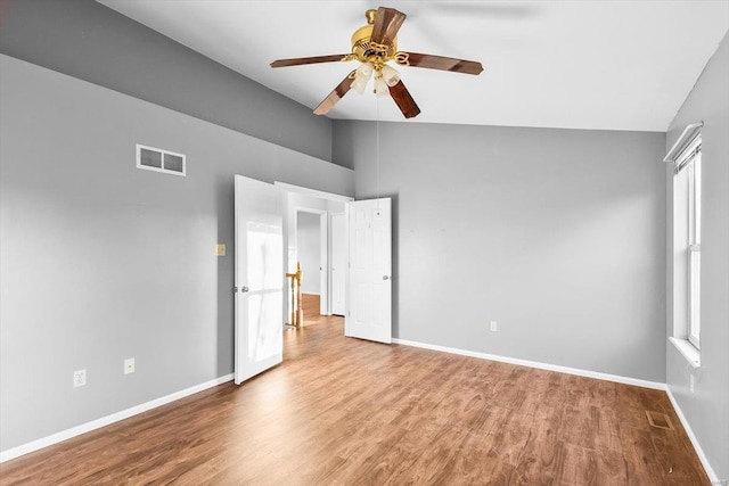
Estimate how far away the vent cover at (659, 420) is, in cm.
296.9
